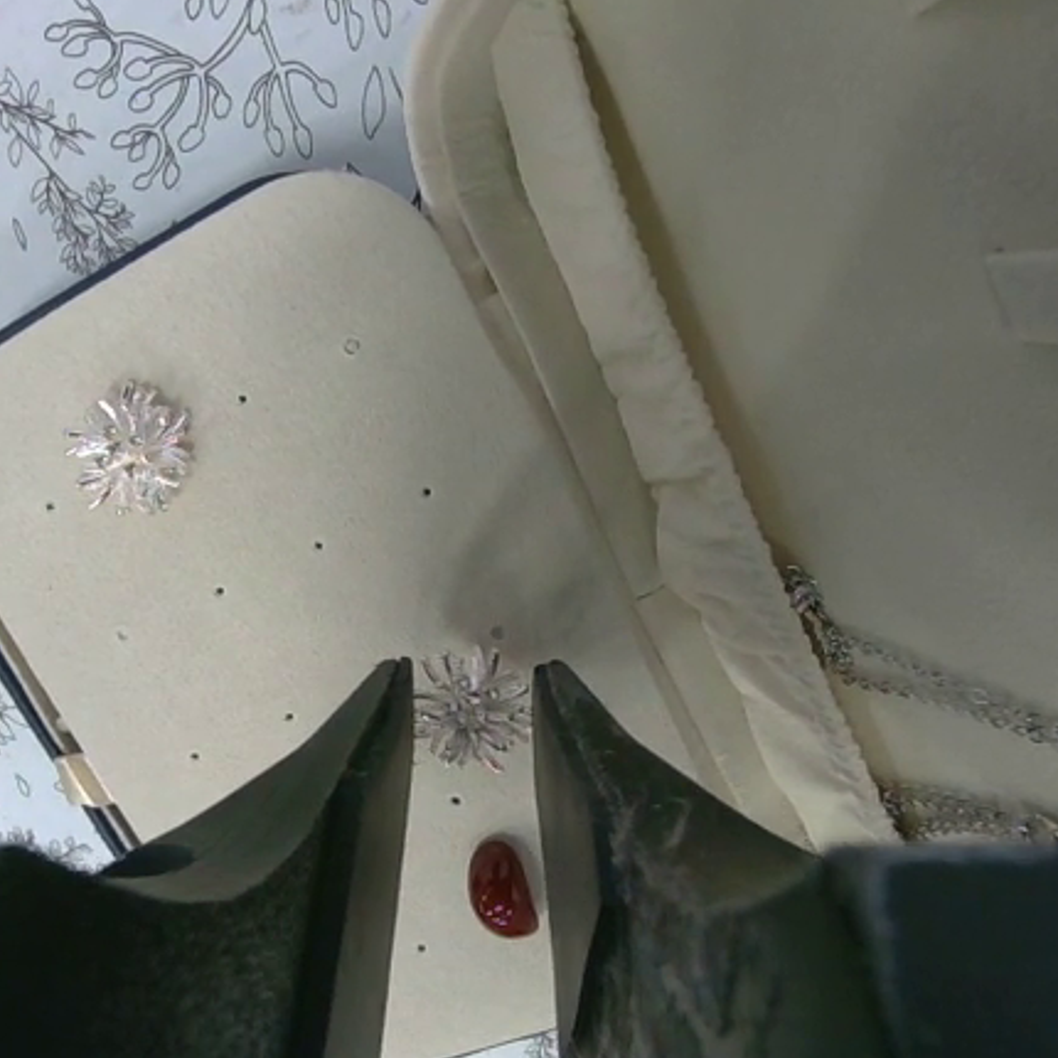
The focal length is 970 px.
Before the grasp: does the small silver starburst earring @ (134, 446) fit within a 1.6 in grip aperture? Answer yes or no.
yes

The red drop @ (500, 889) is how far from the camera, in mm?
166 mm

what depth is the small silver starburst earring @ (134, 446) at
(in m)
0.155 m

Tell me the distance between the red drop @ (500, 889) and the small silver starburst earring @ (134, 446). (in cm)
9.6 cm

